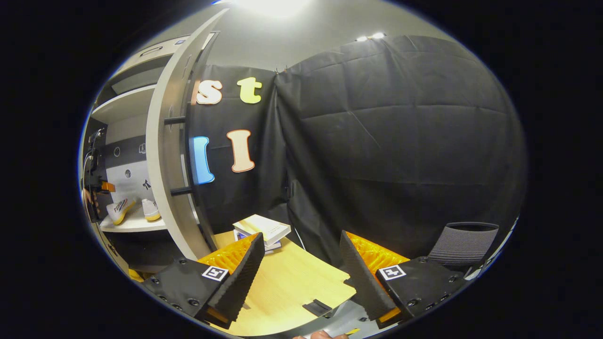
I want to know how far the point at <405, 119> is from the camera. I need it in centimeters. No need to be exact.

46 cm

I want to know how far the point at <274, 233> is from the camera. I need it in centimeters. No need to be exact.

63 cm

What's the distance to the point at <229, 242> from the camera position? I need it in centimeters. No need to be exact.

67 cm

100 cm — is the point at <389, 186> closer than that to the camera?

Yes

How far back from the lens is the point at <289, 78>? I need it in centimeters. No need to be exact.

88 cm

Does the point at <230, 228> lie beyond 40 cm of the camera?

Yes

